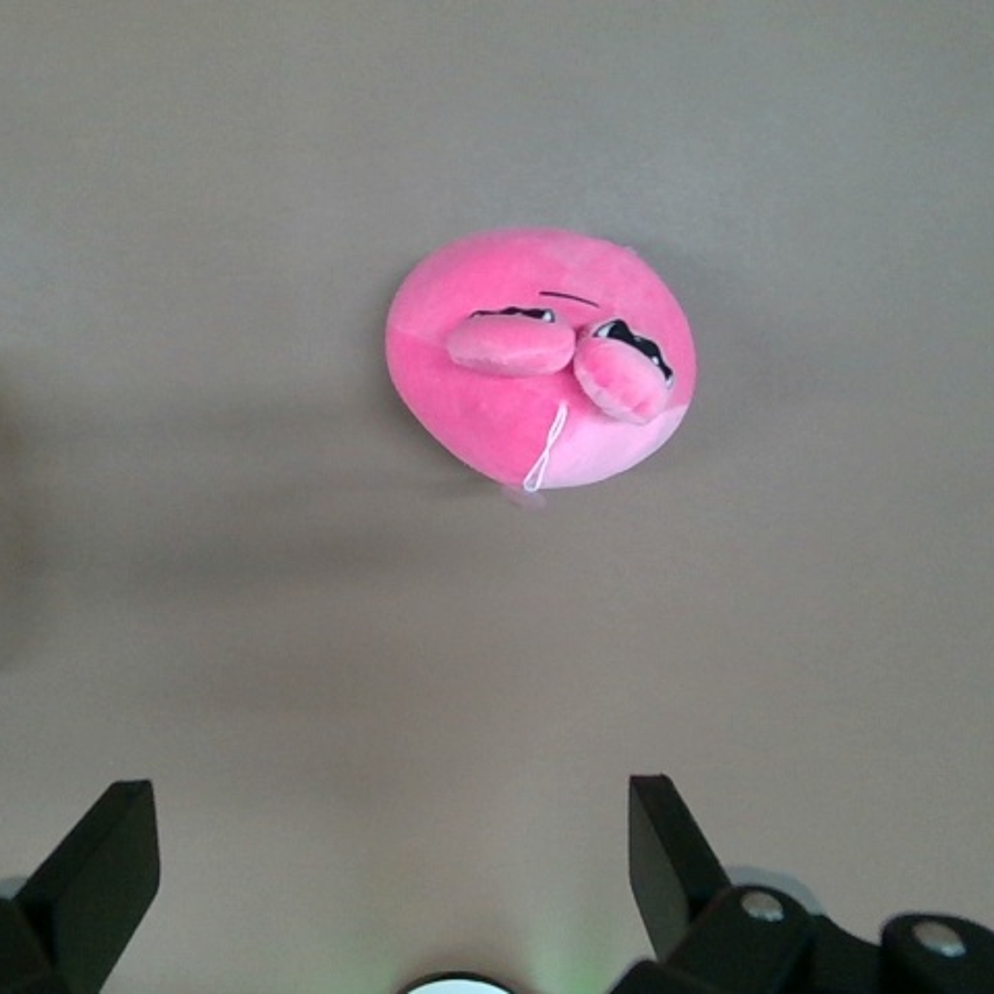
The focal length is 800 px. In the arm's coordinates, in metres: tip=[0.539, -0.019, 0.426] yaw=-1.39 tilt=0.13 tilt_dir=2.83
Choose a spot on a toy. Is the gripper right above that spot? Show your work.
Toy: pixel (533, 359)
Spot straight below the gripper: (462, 444)
Error right in the image ≈ 0.041 m
Error up in the image ≈ 0.072 m
Image right, in the arm's axes = (cos(yaw), sin(yaw)) = (cos(-1.39), sin(-1.39)) = (0.180, -0.984)
Image up, in the arm's axes = (-sin(yaw), cos(yaw)) = (0.984, 0.180)
Move = error right × image right + error up × image up = 0.041 × (0.180, -0.984) + 0.072 × (0.984, 0.180) = (0.078, -0.027) m
New position = tip + move = (0.539, -0.019) + (0.078, -0.027) = (0.617, -0.046) m
Length of the move = √(0.078² + (-0.027)²) = 0.083 m
Lined up (within 0.02 m)? 0.083 ≥ 0.02, so no
